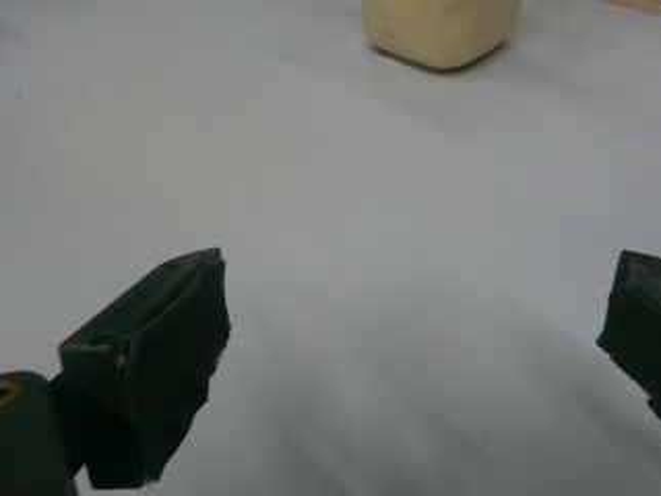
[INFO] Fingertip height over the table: 45mm
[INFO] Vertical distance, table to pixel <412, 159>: 0mm
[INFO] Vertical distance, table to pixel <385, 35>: 15mm
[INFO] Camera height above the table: 131mm
